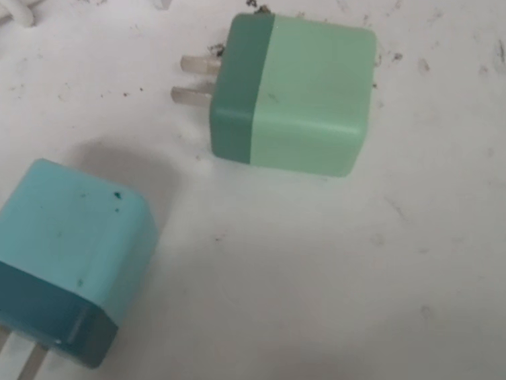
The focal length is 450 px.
Q1. To slide the green plug at (293, 69) away from the teal plug at (52, 276), which way should I push it, right or left, from the camera's view?
A1. right

Q2. A tool is carried from the teal plug at (52, 276) straight over to the green plug at (293, 69). Does it head right or left in the picture?
A2. right

Q3. Reading the picture as a north-up map, is the teal plug at (52, 276) further south than the green plug at (293, 69)?
A3. yes

